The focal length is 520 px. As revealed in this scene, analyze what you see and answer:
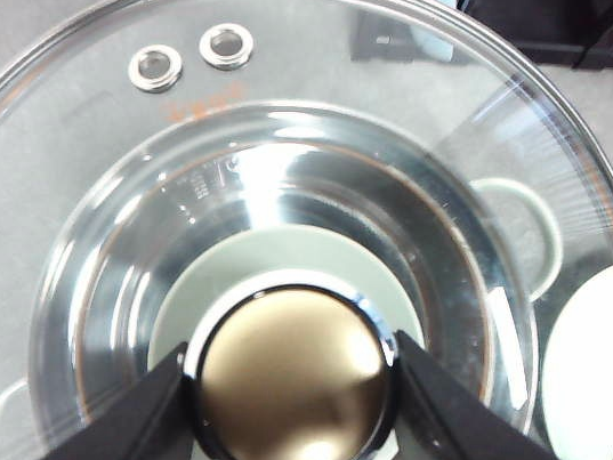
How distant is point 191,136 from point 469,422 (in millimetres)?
135

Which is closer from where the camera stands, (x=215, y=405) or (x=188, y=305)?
(x=215, y=405)

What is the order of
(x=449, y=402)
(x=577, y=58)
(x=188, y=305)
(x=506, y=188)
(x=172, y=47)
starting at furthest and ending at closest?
(x=577, y=58) > (x=506, y=188) > (x=172, y=47) > (x=188, y=305) > (x=449, y=402)

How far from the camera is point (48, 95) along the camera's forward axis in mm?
166

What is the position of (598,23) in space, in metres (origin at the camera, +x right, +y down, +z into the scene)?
(0.227, -0.161, 0.405)

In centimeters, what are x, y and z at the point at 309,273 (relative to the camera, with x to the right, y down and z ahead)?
(0.1, 0.9, 11.1)

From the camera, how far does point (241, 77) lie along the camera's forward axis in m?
0.175

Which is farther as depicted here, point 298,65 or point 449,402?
point 298,65

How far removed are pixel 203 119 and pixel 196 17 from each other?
0.033 m

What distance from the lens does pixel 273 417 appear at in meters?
0.104

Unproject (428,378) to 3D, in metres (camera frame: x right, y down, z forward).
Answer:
(0.024, 0.029, 0.102)

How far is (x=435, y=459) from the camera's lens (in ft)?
0.300

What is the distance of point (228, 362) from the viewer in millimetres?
105

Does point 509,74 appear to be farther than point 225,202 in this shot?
No

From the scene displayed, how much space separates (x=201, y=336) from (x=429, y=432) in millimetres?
48

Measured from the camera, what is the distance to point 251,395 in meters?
0.104

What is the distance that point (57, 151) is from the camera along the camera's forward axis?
0.175 metres

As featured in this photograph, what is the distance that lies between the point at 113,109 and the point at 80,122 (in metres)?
0.012

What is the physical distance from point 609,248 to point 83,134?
0.183 m

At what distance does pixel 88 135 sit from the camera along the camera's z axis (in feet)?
0.577

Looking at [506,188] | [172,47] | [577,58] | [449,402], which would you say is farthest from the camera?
[577,58]

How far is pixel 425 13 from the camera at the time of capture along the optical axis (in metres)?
0.170
